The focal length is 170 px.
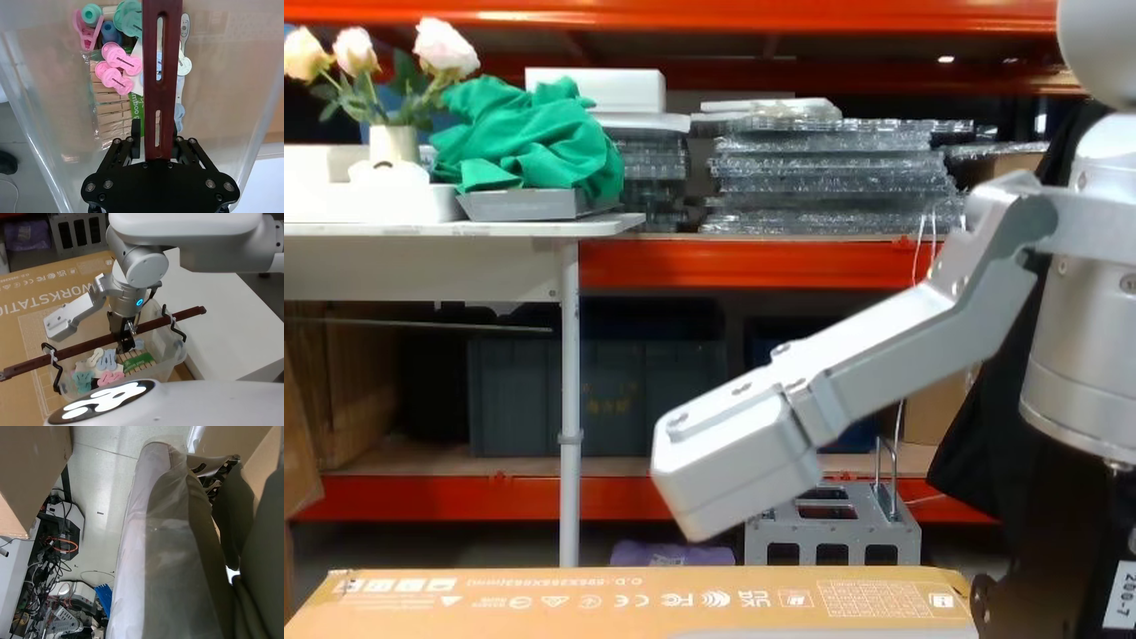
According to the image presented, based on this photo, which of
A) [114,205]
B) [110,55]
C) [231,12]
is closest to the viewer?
[114,205]

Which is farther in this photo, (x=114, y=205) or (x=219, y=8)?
(x=219, y=8)

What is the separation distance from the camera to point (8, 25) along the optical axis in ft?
0.730

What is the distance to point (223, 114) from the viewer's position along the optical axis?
0.332 meters

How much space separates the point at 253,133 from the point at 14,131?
1.030m

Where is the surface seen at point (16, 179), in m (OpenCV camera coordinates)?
(-0.746, 0.434, 1.030)

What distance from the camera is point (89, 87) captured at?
0.273 metres

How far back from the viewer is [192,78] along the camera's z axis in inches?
11.35

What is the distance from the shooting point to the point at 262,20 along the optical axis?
0.253m

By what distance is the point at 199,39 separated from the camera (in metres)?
0.257

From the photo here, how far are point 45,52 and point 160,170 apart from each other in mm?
226

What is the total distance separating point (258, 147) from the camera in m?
0.373

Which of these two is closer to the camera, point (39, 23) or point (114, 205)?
point (114, 205)

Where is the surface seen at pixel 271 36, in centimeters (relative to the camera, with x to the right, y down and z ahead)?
(20.1, -10.8, 26.7)

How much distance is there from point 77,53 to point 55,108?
0.100 meters

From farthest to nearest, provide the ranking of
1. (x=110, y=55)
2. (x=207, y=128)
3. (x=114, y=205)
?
(x=207, y=128) > (x=110, y=55) > (x=114, y=205)

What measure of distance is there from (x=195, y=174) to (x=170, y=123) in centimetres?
3.8

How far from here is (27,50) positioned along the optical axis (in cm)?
23.8

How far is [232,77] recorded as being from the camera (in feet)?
0.966

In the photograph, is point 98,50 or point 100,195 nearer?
point 100,195

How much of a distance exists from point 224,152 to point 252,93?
0.144 metres

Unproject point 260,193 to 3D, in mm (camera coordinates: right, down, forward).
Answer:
(277, 201, 402)

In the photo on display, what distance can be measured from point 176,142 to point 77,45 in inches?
7.53
